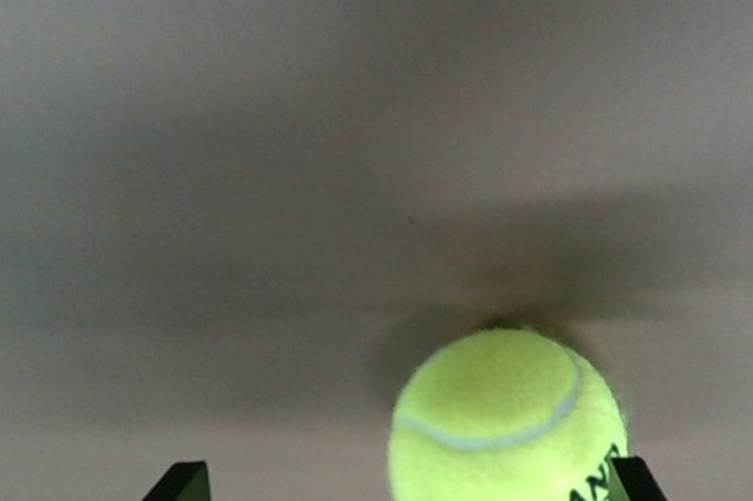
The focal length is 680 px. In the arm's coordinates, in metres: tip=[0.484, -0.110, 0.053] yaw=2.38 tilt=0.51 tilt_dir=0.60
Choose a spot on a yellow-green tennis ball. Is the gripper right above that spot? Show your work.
Yellow-green tennis ball: pixel (507, 437)
Where the gripper would land: (410, 472)
Error right in the picture ≈ 0.024 m
Error up in the picture ≈ 0.016 m
Picture right, in the arm's axes = (cos(yaw), sin(yaw)) = (cos(2.38), sin(2.38)) = (-0.724, 0.690)
Picture up, in the arm's axes = (-sin(yaw), cos(yaw)) = (-0.690, -0.724)
Move = error right · picture right + error up · picture up = 0.024 · (-0.724, 0.690) + 0.016 · (-0.690, -0.724) = (-0.028, 0.005) m
New position = tip + move = (0.484, -0.110) + (-0.028, 0.005) = (0.456, -0.105) m
Distance to move = √((-0.028)² + 0.005²) = 0.028 m
Lined up (within 0.02 m)? 0.028 ≥ 0.02, so no
